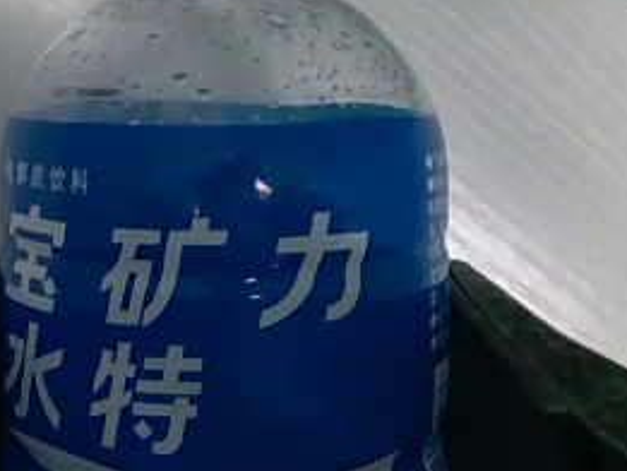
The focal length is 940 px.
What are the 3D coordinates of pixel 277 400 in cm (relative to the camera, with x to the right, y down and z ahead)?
(-0.4, 1.8, 10.3)

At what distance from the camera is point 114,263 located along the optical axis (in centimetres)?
10.1

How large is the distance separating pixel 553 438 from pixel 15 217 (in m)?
0.065

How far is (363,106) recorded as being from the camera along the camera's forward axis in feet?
0.353

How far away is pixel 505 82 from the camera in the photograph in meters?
0.188

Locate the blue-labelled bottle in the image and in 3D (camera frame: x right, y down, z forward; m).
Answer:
[217, 385], at (-0.010, 0.016, 0.101)

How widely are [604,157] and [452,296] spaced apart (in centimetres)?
8.3

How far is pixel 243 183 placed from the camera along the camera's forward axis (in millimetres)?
99

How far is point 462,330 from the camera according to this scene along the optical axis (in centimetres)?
12.6

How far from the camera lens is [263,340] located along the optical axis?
101mm

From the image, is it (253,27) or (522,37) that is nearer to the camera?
(253,27)

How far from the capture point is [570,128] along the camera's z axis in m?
0.195

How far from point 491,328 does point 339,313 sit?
0.021 metres

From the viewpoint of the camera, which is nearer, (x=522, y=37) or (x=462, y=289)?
(x=462, y=289)

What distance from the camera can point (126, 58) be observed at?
10.7cm

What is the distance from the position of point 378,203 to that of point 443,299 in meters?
0.022

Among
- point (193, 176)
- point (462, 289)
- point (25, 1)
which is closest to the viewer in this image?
point (193, 176)

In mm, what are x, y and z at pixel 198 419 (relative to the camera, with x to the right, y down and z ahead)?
(-12, 20, 102)
